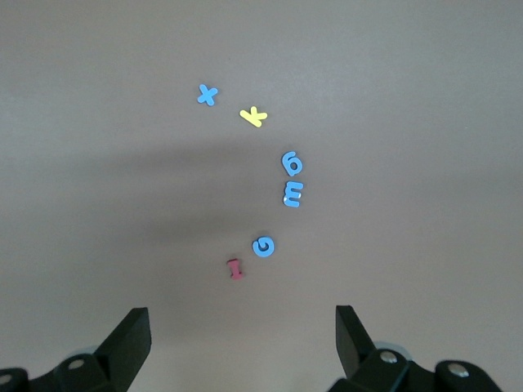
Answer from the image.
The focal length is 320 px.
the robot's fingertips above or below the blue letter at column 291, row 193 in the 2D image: Below.
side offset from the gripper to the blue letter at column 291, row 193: 5.4 cm to the right.
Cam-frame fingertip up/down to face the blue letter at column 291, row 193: Up.
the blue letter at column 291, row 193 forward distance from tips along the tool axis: 30.1 cm.
